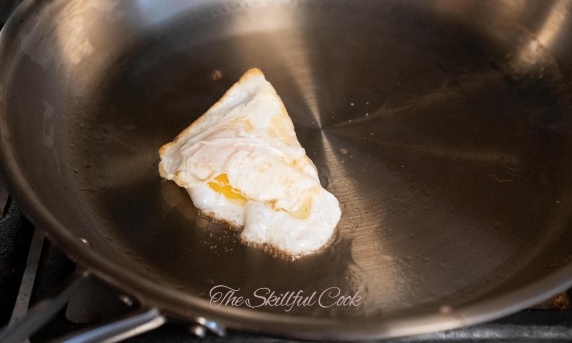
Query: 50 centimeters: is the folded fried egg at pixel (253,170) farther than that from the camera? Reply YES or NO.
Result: NO
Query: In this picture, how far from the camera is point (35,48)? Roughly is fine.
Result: 41 centimeters
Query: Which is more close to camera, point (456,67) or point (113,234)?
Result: Point (113,234)
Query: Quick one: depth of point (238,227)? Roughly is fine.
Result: 37 centimeters
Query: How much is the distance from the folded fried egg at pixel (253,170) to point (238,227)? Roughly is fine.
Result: 3 centimeters
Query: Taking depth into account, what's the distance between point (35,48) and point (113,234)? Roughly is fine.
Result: 11 centimeters
